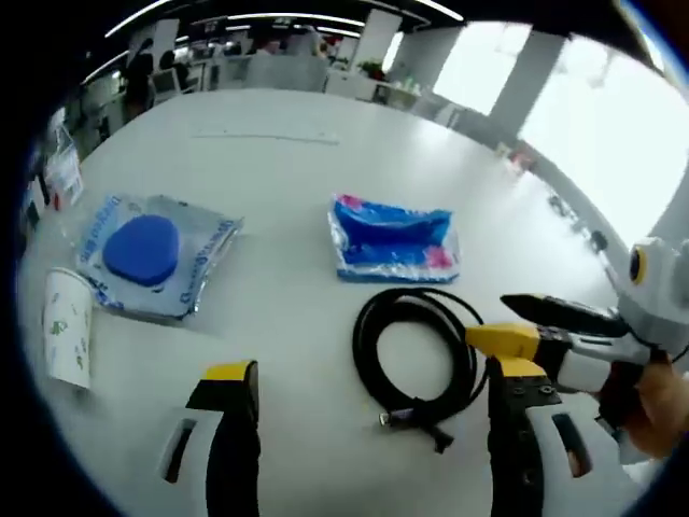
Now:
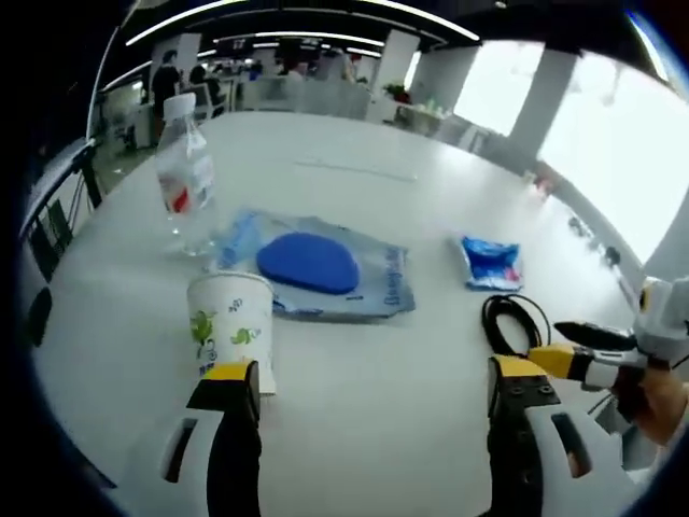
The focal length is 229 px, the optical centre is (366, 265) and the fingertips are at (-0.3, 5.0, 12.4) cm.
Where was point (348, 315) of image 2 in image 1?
[142, 311]
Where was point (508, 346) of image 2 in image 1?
[384, 374]
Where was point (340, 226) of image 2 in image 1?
[181, 202]
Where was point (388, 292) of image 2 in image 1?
[188, 285]
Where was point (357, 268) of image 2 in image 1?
[178, 253]
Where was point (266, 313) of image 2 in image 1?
[75, 307]
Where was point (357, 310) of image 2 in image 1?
[149, 307]
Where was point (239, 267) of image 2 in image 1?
[92, 259]
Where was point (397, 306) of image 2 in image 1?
[187, 305]
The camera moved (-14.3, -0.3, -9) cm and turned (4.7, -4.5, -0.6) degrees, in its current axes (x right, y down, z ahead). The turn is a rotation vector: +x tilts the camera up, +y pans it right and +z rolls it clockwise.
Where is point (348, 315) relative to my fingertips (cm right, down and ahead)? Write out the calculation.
Match in image 1: (142, 311)
Lens distortion: too large to triangulate
Depth: about 20.9 cm
Right of the camera = (x - centre x) * depth / focal length = (348 - 366) * 20.9 / 229 = -1.6 cm
Down from the camera = (y - centre y) * depth / focal length = (315 - 265) * 20.9 / 229 = 4.6 cm
Offset = (right, down, depth) - fingertips = (-1.6, 4.6, 20.9) - (-0.3, 5.0, 12.4) = (-1.3, -0.4, 8.5) cm
Between the fingers? no
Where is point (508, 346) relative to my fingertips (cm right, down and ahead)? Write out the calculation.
Match in image 1: (384, 374)
Lens distortion: too large to triangulate
Depth: about 21.5 cm
Right of the camera: about 16.4 cm
Down from the camera: about 9.4 cm
Offset = (right, down, depth) - fingertips = (16.4, 9.4, 21.5) - (-0.3, 5.0, 12.4) = (16.7, 4.4, 9.1) cm
Between the fingers? no
